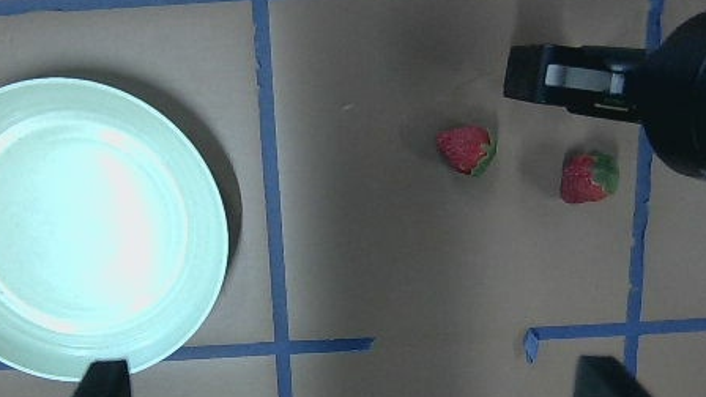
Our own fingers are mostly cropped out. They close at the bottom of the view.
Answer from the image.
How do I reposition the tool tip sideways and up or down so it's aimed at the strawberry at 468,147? right: 84 mm, then up: 11 mm
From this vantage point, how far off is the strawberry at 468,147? 440 mm
